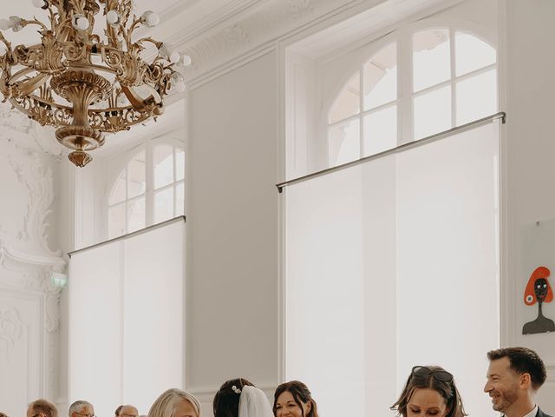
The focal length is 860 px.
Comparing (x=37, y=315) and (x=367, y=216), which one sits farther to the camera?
(x=37, y=315)

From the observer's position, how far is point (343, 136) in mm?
8391

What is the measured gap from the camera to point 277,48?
28.3 ft

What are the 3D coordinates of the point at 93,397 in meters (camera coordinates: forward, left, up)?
(10.86, 2.32, -2.37)

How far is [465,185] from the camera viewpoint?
674 centimetres

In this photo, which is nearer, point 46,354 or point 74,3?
point 74,3

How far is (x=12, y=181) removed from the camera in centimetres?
1140

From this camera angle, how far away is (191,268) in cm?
933

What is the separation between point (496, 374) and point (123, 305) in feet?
21.3

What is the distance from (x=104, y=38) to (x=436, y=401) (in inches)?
297

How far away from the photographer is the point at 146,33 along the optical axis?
9625mm

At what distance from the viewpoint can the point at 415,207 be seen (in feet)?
23.3

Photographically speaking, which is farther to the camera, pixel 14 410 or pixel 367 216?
pixel 14 410

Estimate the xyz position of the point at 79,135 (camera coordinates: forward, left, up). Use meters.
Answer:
(5.57, 1.28, 0.47)

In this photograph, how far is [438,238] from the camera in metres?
6.86

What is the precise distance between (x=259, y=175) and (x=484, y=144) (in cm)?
267

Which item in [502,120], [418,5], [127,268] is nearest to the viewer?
[502,120]

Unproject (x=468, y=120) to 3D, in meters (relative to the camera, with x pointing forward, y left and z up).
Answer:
(7.12, -1.58, 0.73)

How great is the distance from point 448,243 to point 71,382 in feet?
20.7

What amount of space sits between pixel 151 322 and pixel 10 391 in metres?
2.44

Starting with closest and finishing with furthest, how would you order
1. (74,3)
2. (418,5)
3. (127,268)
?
(74,3), (418,5), (127,268)

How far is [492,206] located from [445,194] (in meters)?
0.45

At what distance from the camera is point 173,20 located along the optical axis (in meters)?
9.21
